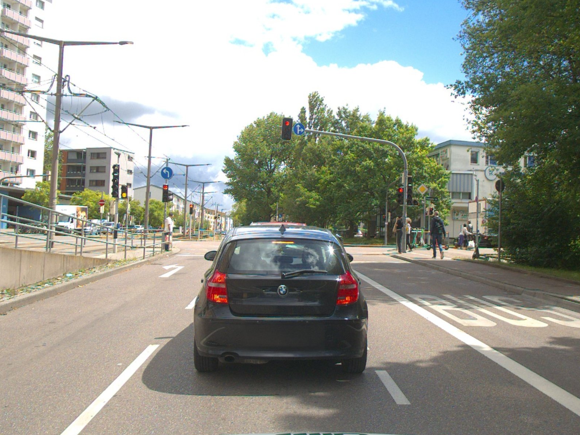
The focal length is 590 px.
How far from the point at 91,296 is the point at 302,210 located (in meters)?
56.8

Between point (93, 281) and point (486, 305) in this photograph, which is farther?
point (93, 281)

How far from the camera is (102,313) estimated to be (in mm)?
9438

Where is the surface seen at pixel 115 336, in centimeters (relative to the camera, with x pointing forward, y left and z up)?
(766, 225, -146)

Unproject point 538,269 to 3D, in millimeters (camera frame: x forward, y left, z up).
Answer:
(18070, -7591, -1519)

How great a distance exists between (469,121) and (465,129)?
70cm

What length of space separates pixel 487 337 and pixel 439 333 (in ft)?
2.08

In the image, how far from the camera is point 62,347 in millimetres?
6878

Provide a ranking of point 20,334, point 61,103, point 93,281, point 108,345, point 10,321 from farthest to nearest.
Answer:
point 61,103, point 93,281, point 10,321, point 20,334, point 108,345

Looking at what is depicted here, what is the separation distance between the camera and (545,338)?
25.7 ft

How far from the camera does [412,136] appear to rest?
184 feet

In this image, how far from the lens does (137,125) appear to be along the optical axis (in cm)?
5256

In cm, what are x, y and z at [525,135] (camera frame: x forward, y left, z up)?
(1420, -568, 189)

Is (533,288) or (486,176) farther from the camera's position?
(486,176)

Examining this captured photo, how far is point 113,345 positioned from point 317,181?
60.0 meters

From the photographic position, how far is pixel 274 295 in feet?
17.3

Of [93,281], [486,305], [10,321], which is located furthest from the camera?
[93,281]

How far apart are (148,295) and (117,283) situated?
2.37 metres

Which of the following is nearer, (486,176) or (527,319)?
(527,319)

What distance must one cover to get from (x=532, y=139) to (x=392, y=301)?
21.1ft

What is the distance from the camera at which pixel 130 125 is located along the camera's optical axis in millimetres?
52528

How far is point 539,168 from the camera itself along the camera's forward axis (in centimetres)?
2038

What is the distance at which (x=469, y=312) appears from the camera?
10.2 metres
